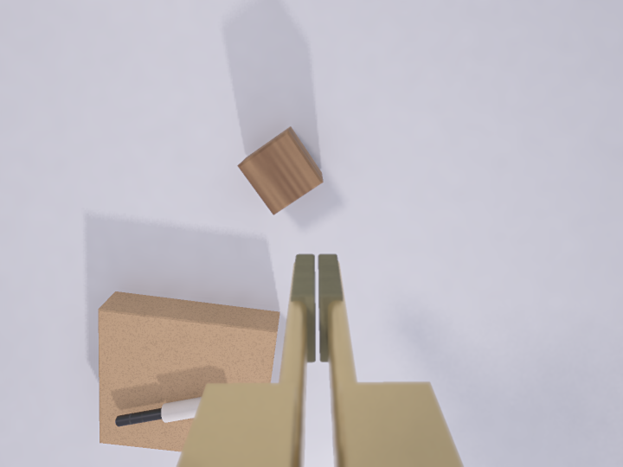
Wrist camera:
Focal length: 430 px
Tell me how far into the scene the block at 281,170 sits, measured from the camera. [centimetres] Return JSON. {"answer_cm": 21.3}
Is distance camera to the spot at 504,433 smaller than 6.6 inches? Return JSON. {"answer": false}
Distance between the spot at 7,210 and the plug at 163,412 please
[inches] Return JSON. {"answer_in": 5.8}
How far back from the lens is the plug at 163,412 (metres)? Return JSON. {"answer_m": 0.253}
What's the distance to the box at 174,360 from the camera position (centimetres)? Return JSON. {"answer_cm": 25.3}
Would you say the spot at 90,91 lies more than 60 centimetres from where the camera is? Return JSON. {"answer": false}
